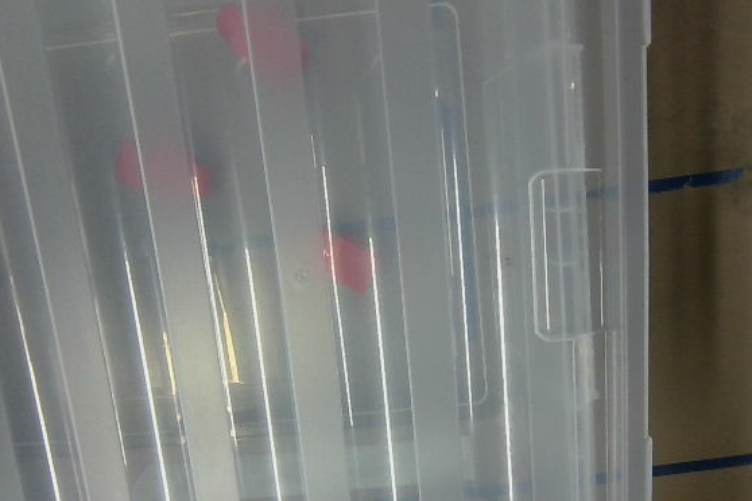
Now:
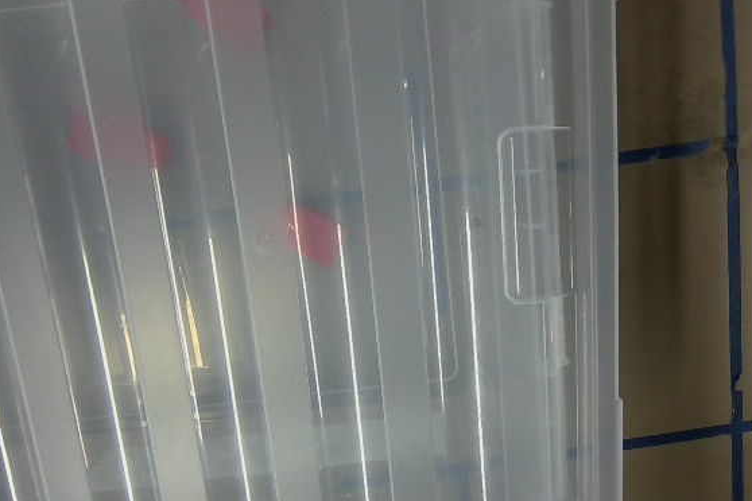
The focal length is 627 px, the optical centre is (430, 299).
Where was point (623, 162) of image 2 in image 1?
[655, 192]
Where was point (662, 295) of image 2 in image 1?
[694, 322]
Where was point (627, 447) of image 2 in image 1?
[658, 475]
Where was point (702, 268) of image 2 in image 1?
[736, 295]
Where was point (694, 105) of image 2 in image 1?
[728, 133]
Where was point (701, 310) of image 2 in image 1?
[734, 337]
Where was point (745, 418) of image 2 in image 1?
out of view
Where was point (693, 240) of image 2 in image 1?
[726, 267]
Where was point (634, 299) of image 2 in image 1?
[665, 325]
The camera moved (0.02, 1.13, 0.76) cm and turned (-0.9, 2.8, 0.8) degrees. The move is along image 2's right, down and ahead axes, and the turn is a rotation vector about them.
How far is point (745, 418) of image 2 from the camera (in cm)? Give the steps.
Same point in image 1: out of view, so can't triangulate
Estimated depth ≈ 54.4 cm
